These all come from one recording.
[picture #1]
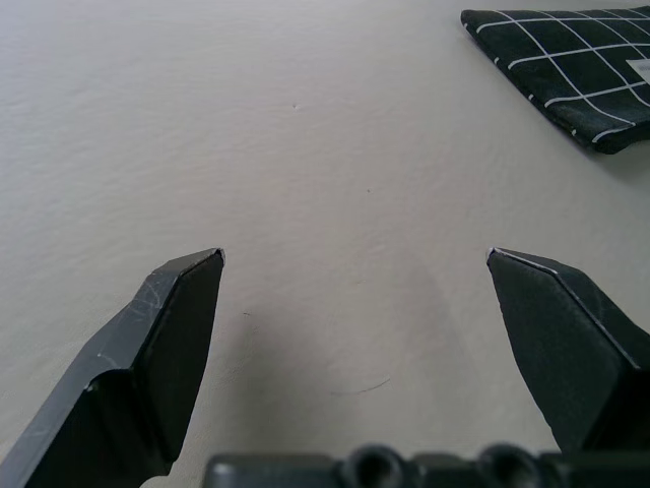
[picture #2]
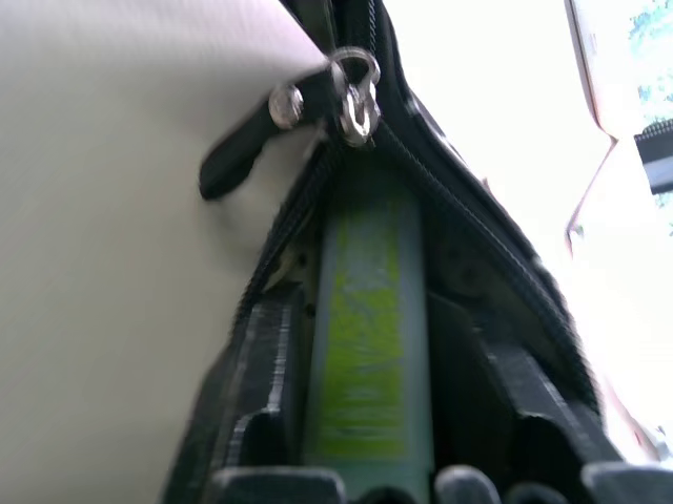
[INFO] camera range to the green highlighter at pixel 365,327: 3.1 in
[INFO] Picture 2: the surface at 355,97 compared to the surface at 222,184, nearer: the surface at 355,97
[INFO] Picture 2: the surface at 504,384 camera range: 2.4 in
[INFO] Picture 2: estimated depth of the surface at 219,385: 2.4 in
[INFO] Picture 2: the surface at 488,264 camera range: 3.2 in
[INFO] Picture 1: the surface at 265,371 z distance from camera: 4.4 in
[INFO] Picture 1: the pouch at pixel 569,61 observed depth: 9.9 in
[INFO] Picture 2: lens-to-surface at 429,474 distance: 2.6 in
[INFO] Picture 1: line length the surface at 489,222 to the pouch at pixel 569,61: 6.4 in
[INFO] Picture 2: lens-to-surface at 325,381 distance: 2.9 in
